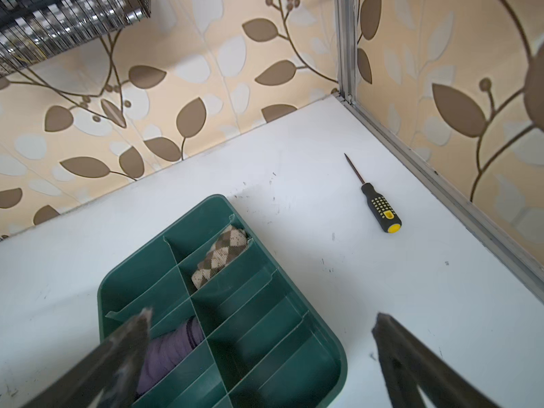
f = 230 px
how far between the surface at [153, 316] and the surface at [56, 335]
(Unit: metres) 0.225m
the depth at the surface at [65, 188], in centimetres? 64.9cm
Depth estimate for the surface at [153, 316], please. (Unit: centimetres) 36.6cm
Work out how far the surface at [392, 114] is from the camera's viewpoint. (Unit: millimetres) 528mm
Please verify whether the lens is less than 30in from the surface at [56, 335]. Yes
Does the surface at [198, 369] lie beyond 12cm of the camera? Yes
